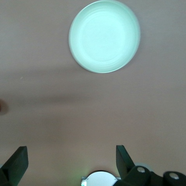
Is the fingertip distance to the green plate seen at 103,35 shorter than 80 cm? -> Yep
